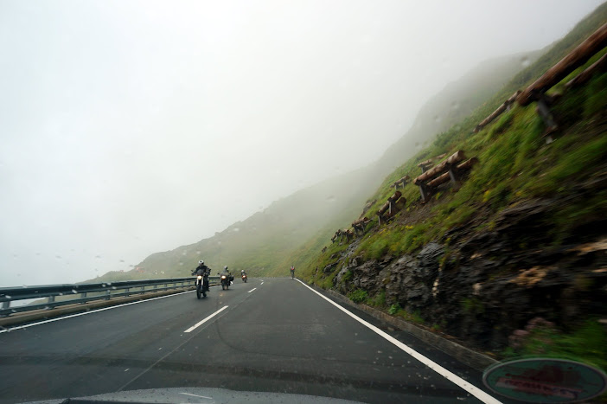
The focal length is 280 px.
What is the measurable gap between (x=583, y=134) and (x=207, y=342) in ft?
27.5

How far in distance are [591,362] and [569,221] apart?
2.08 metres

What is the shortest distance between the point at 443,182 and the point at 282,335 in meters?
9.08

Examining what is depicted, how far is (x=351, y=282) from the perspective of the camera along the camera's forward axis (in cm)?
1283

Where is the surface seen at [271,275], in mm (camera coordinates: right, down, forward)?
(-7784, 18126, 70188)

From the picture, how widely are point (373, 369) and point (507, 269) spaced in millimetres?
2770

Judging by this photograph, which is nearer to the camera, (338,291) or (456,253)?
(456,253)

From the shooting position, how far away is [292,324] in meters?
7.20

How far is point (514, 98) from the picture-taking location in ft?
41.7

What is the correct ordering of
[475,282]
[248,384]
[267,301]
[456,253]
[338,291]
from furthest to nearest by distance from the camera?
[338,291]
[267,301]
[456,253]
[475,282]
[248,384]

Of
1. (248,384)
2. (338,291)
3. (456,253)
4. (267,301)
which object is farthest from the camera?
(338,291)

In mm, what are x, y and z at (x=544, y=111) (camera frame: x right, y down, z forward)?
(5675, -2140, 6707)

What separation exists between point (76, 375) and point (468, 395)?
194 inches

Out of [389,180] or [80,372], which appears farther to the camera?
[389,180]

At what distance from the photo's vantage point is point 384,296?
8773 mm

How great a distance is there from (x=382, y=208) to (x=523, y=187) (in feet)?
36.9

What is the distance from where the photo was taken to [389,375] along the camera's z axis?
147 inches

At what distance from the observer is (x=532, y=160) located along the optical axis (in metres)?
6.47

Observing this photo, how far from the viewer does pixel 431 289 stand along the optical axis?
642 centimetres

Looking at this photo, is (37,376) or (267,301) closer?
(37,376)

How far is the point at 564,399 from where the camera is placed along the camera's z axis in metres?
2.48

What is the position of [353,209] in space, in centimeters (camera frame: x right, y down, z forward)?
(1335, 209, 7644)

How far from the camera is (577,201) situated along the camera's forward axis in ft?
14.2
